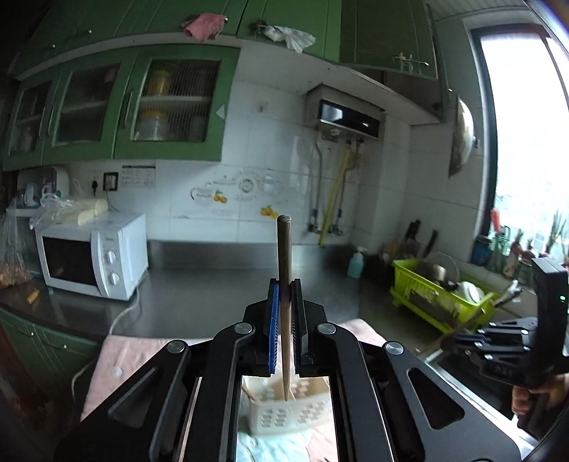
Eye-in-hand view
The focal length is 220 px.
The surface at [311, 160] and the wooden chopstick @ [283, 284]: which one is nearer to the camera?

the wooden chopstick @ [283, 284]

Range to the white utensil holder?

0.244 m

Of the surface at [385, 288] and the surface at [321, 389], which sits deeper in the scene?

the surface at [385, 288]

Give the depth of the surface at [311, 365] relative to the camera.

0.066 m

